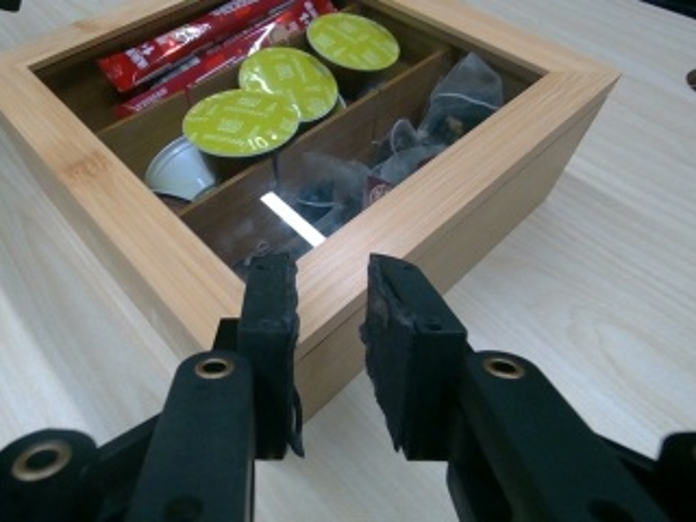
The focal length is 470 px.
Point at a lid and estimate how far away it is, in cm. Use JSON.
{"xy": [349, 38], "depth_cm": 26.5}
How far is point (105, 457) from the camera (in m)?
0.06
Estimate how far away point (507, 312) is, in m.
0.25
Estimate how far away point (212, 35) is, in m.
0.27
